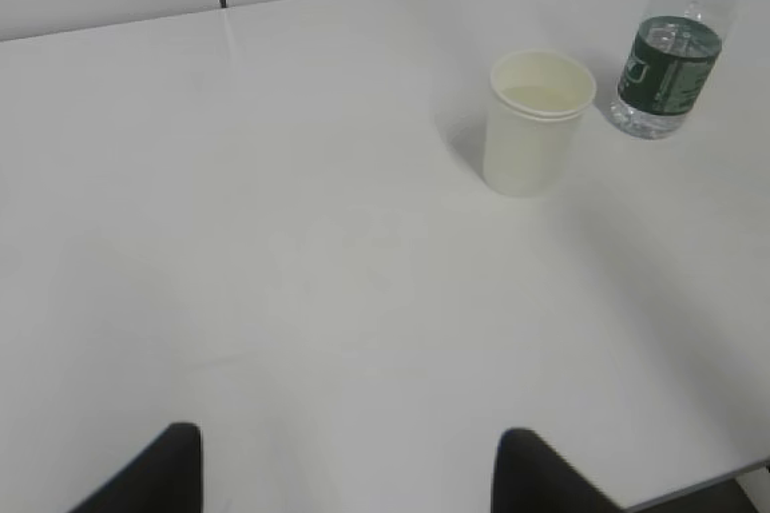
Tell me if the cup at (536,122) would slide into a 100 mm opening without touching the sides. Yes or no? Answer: yes
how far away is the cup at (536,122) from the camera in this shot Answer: 433 mm
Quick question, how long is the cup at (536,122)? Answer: 105 mm
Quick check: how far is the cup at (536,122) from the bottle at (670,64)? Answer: 134 mm
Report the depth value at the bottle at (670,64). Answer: 484 mm
